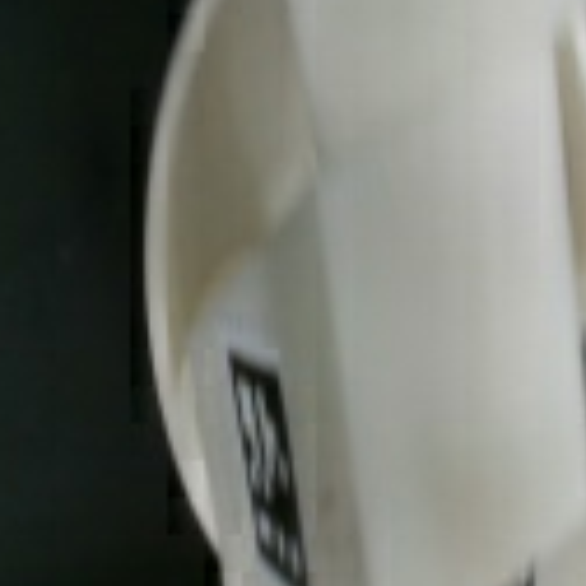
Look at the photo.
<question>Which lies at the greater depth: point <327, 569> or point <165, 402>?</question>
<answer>point <165, 402></answer>
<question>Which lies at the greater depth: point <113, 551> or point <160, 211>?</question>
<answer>point <113, 551></answer>
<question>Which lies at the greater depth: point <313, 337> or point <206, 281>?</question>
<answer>point <206, 281></answer>
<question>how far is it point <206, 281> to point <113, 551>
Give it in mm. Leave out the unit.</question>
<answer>56</answer>
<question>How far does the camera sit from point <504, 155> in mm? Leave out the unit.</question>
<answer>87</answer>
